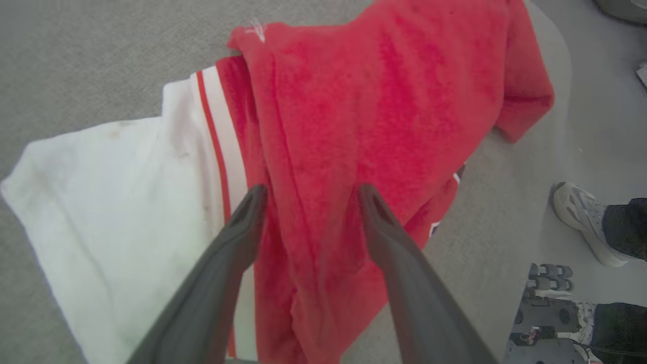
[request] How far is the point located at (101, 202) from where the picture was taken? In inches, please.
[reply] 4.8
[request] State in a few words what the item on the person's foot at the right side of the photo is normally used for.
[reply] Wearing on the foot for walking
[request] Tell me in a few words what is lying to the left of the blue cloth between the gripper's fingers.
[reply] The cloth is red, not blue; white fabric lies to its left.
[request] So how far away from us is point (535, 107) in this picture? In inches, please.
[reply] 7.5
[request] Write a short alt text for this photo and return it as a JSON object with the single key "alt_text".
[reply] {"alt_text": "Two dark gripper fingers over crumpled red and white fabric on a grey surface, with a person's shoes visible at the right."}
